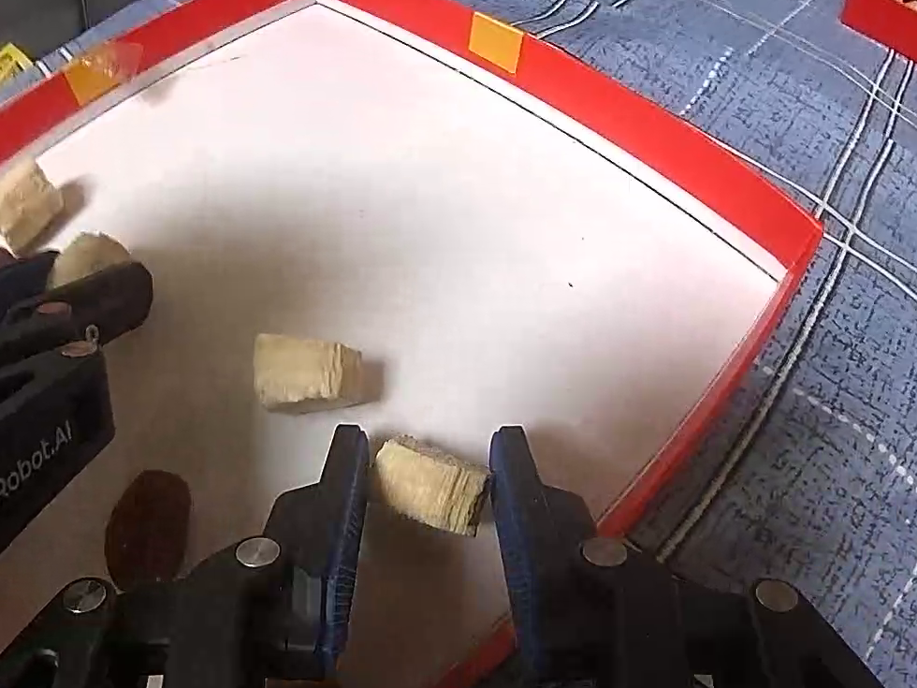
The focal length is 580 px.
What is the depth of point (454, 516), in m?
0.107
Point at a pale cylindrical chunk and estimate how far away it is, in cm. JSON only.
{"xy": [429, 485], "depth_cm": 10.9}
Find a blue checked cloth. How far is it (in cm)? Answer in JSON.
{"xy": [892, 502], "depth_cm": 11.7}
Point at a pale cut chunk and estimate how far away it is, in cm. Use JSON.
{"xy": [23, 202], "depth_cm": 16.1}
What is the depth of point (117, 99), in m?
0.219
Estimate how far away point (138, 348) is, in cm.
14.9
